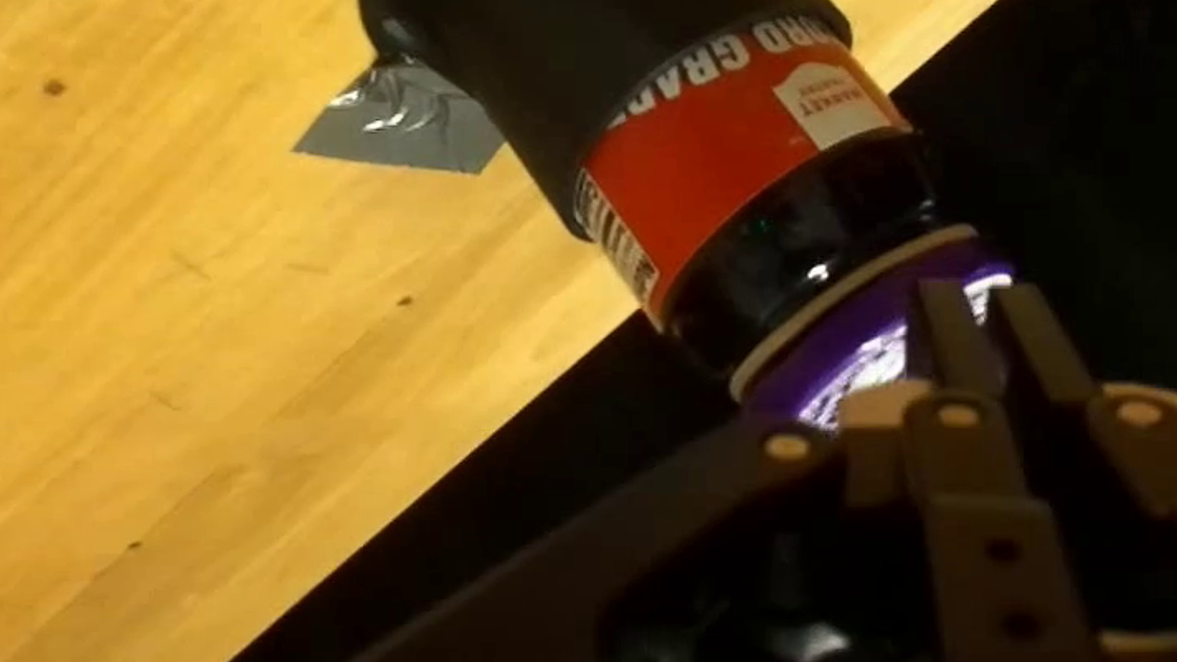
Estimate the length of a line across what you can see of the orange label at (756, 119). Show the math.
Real span: about 6.7 cm
Opposite edges: (598, 242), (846, 50)
Apparent span = sqrt((846 - 598)^2 + (242 - 50)^2) = 314 px
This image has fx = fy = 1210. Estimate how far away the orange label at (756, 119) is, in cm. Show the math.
Distance from the camera = focal length * real span / apparent span = 1210 * 6.7 / 314 = 25.8 cm
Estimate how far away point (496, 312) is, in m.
0.47
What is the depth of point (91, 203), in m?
0.28
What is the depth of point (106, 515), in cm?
40.8
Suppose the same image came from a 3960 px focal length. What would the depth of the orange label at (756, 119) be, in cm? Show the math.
Distance from the camera = focal length * real span / apparent span = 3960 * 6.7 / 314 = 84.5 cm
